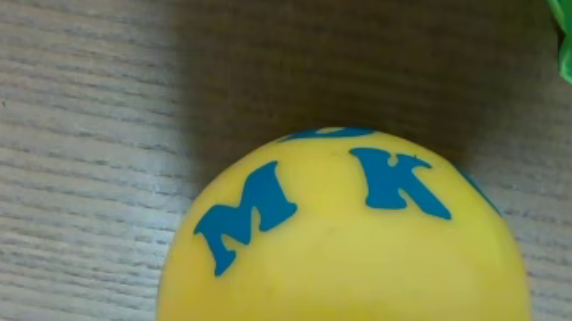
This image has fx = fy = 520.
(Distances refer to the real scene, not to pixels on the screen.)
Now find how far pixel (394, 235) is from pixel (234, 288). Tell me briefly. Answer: The Euclidean distance from pixel (234, 288) to pixel (394, 235) measures 2.1 centimeters.
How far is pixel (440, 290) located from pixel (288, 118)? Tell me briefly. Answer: Pixel (440, 290) and pixel (288, 118) sit about 5.6 centimeters from each other.
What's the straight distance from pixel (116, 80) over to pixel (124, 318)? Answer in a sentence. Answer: A string stretched from pixel (116, 80) to pixel (124, 318) would measure 5.9 centimeters.
